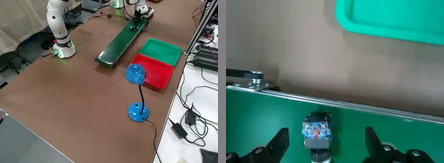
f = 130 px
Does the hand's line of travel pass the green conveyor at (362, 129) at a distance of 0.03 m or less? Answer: No.
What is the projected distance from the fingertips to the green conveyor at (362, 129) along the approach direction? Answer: 0.042 m.
